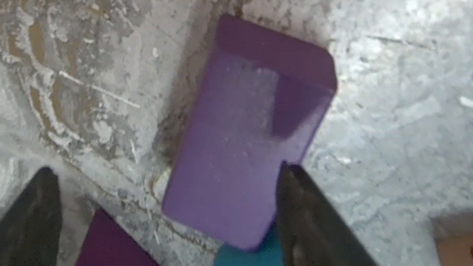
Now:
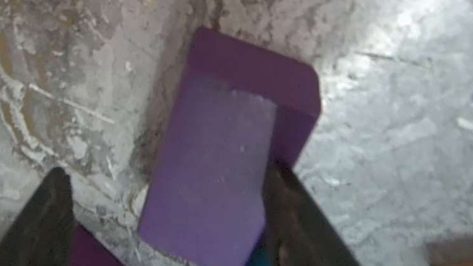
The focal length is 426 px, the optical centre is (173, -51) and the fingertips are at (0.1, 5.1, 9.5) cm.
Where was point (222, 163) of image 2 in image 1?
[245, 137]
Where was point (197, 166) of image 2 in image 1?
[221, 142]
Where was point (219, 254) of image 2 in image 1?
[240, 228]
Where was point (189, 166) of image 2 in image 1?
[213, 143]
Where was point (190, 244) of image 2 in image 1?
[214, 219]
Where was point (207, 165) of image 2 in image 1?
[231, 140]
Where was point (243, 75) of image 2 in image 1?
[263, 58]
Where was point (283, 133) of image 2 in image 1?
[299, 113]
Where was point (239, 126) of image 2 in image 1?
[261, 104]
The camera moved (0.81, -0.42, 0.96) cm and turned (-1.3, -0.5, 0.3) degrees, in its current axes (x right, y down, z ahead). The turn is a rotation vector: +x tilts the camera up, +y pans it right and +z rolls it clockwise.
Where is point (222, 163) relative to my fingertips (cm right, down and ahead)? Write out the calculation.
Match in image 1: (245, 137)
Lens distortion: small
Without the rotation = (245, 137) rotated by (1.3, 0.5, -0.3) degrees = (249, 125)
Disparity in y = 125 - 163 = -38 px
Pixels from centre = 125 - (-51) = 176 px
Depth = (focal length * move down - pixels from centre * move ahead) / disparity = (426 * (-0.42) - 176 * 0.96) / (-38) = (-178.92 - 168.96) / (-38) = -347.88 / (-38) = 9.2 cm
Right of the camera ~ 1.1 cm
Down from the camera ~ 4.3 cm
From the fingertips = (right, down, depth) - fingertips = (1.1, 4.3, 9.2) - (0.1, 5.1, 9.5) = (1.0, -0.8, -0.3) cm
Would the fingertips close on that exact spot? yes
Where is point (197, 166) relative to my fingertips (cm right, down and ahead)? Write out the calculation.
Match in image 1: (221, 142)
Lens distortion: small
Without the rotation = (221, 142) rotated by (1.3, 0.5, -0.3) degrees = (225, 130)
Disparity in y = 130 - 166 = -36 px
Pixels from centre = 130 - (-51) = 181 px
Depth = (focal length * move down - pixels from centre * move ahead) / disparity = (426 * (-0.42) - 181 * 0.96) / (-36) = (-178.92 - 173.76) / (-36) = -352.68 / (-36) = 9.8 cm
Right of the camera ~ 0.6 cm
Down from the camera ~ 4.7 cm
From the fingertips = (right, down, depth) - fingertips = (0.6, 4.7, 9.8) - (0.1, 5.1, 9.5) = (0.5, -0.4, 0.3) cm
Would the fingertips close on that exact spot? yes
